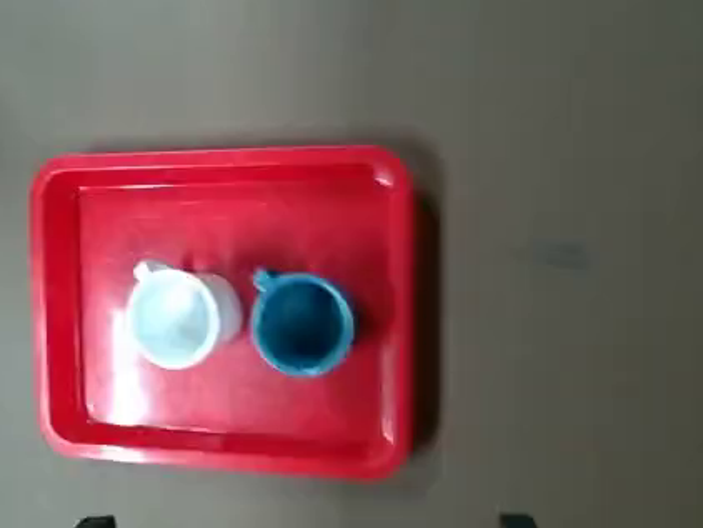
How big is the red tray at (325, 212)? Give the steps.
True size ≈ 26.2 cm
Edge pixels: (221, 150), (221, 467)
Size in pixels = 467 − 150 = 317 px
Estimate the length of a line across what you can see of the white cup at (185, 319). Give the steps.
True size ≈ 9.0 cm
Edge pixels: (128, 309), (239, 330)
Size in pixels = √((239 − 128)² + (330 − 309)²) = 113 px
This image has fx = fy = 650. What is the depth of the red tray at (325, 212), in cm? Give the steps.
Distance = focal length × true size / size in pixels = 650 × 26.2 / 317 = 53.7 cm
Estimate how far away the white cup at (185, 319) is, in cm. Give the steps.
Distance = focal length × true size / size in pixels = 650 × 9.0 / 113 = 51.8 cm
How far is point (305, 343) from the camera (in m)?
0.534
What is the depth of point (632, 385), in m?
0.497
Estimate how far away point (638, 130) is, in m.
0.483
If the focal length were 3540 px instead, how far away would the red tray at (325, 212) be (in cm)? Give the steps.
Distance = focal length × true size / size in pixels = 3540 × 26.2 / 317 = 292.6 cm
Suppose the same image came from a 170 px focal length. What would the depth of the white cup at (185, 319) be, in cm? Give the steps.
Distance = focal length × true size / size in pixels = 170 × 9.0 / 113 = 13.5 cm
